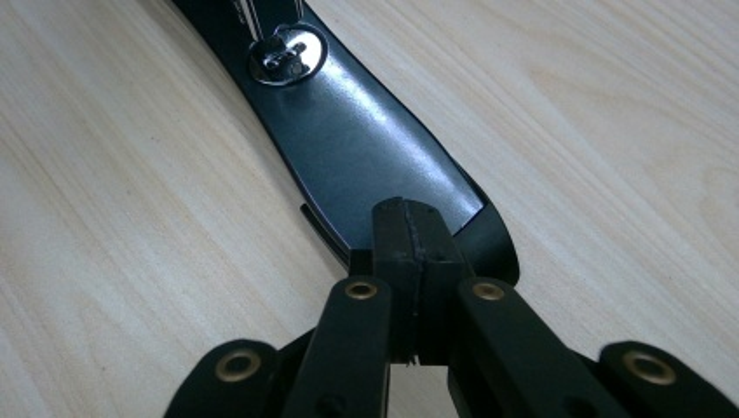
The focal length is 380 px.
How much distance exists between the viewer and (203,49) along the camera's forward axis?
0.15 metres

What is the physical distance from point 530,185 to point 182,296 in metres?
0.12

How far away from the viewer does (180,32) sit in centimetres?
15.1

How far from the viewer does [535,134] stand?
141 mm

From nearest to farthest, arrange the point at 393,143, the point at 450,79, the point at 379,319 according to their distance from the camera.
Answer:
1. the point at 379,319
2. the point at 393,143
3. the point at 450,79

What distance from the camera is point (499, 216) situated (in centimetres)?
11.8

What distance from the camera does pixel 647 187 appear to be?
136 millimetres

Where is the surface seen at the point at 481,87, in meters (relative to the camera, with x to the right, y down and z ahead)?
(0.044, -0.048, 0.147)

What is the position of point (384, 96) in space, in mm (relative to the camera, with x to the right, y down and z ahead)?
(6, -39, 129)

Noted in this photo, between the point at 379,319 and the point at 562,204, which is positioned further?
the point at 562,204

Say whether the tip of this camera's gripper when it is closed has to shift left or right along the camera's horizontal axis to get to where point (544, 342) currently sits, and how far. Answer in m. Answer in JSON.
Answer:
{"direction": "right", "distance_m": 0.018}

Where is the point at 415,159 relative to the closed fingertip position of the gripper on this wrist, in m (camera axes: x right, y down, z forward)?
(0.006, -0.025, 0.010)

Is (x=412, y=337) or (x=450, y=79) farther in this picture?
(x=450, y=79)

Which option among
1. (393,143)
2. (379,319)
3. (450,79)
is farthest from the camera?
(450,79)

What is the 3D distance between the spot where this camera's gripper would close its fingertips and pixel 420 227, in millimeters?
24

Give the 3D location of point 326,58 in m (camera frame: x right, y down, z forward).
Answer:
(-0.015, -0.054, 0.134)

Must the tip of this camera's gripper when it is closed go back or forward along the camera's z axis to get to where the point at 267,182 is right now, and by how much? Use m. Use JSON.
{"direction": "forward", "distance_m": 0.021}

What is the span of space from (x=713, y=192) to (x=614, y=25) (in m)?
0.08

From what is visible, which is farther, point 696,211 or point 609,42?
point 609,42

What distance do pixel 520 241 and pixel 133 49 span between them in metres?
0.16

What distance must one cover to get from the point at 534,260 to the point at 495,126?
0.05m

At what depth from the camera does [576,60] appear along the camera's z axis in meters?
0.15

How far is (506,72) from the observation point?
0.490ft

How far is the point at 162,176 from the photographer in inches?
5.24

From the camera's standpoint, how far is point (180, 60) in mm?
147

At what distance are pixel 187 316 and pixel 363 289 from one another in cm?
7.6

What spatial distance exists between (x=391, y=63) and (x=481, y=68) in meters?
0.04
